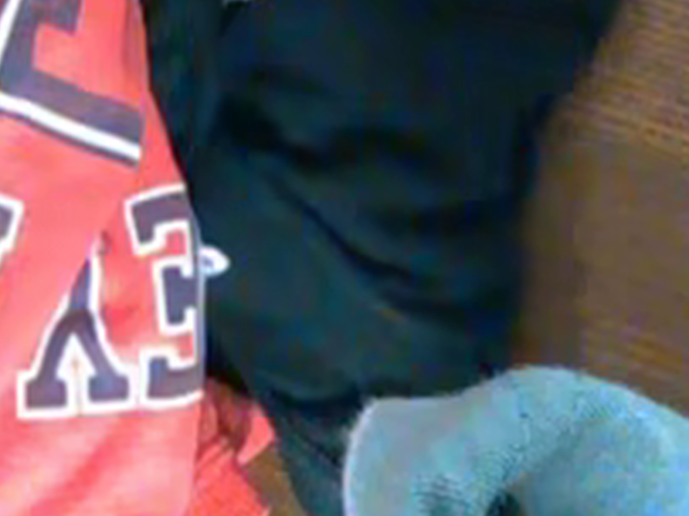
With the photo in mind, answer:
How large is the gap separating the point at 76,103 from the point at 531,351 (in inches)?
4.55

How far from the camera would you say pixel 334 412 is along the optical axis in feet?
0.816

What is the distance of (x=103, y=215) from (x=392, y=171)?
0.059 meters

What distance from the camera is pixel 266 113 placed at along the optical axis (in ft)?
0.794

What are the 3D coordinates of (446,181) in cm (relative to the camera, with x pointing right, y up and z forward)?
(2.2, 1.7, 23.5)

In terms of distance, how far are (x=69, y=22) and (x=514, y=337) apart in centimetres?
12.1

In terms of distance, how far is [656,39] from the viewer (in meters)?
0.250

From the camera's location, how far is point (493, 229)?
0.794 ft

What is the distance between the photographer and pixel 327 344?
0.808 ft

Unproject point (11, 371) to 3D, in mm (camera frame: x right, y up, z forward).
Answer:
(-64, -22, 225)

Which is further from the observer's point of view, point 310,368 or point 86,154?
point 310,368

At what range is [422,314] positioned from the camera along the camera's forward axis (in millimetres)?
240

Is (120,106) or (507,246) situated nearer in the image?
(120,106)

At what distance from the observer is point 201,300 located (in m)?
0.241

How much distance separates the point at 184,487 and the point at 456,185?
8.5 cm

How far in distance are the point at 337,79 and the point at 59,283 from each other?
0.228ft

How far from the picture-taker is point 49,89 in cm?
22.0

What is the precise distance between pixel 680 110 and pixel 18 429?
6.22 inches

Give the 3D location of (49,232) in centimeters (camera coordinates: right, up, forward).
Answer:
(-5.7, 0.5, 22.3)

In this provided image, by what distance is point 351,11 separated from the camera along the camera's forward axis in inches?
9.06

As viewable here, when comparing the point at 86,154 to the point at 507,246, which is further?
the point at 507,246
